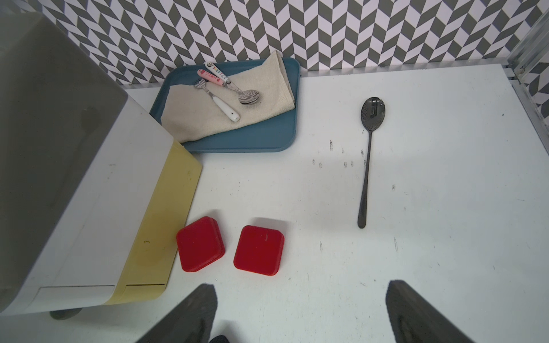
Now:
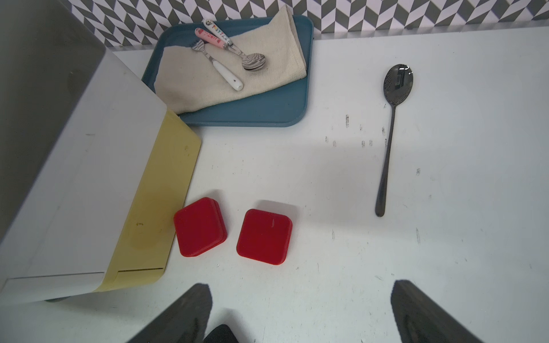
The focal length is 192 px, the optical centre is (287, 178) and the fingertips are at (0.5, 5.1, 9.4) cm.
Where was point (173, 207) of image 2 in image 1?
[175, 226]
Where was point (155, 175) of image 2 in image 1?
[161, 197]
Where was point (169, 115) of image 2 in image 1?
[175, 145]
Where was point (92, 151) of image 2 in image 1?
[112, 179]
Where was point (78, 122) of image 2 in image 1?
[103, 155]
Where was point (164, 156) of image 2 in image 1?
[170, 181]
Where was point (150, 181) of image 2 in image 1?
[157, 203]
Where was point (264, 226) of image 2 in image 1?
[258, 241]
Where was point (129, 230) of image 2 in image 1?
[137, 247]
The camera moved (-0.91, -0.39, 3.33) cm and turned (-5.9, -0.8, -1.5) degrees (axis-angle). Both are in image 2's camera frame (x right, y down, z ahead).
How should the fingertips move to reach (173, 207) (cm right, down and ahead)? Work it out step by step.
Same point in image 1: (175, 226)
Lens distortion: small
Without the rotation = (175, 226) rotated by (5.9, 0.8, 1.5) degrees = (180, 202)
Disparity in x = 180 - 173 = 7 px, too small to triangulate
Estimated depth ≈ 25.6 cm
Right of the camera ≈ -15.4 cm
Down from the camera ≈ 3.5 cm
From the fingertips = (right, down, depth) - fingertips = (-15.4, 3.5, 25.6) - (0.5, 5.1, 9.4) = (-15.9, -1.6, 16.2) cm
Between the fingers? no
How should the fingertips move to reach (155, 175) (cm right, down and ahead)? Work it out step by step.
Same point in image 1: (161, 197)
Lens distortion: small
Without the rotation = (161, 197) rotated by (5.9, 0.8, 1.5) degrees = (165, 174)
Disparity in x = 165 - 155 = 10 px
Pixels from centre = 165 - 287 = -122 px
Depth = (focal length · move right - pixels from centre · move ahead) / disparity = (192 · (-0.91) - (-122) · 3.33) / 10 = (-174.72 - (-406.26)) / 10 = 231.54 / 10 = 23.2 cm
Right of the camera = (x - centre x) · depth / focal length = (155 - 287) · 23.2 / 192 = -16.0 cm
Down from the camera = (y - centre y) · depth / focal length = (175 - 178) · 23.2 / 192 = -0.4 cm
From the fingertips = (right, down, depth) - fingertips = (-16.0, -0.4, 23.2) - (0.5, 5.1, 9.4) = (-16.5, -5.5, 13.8) cm
Between the fingers? no
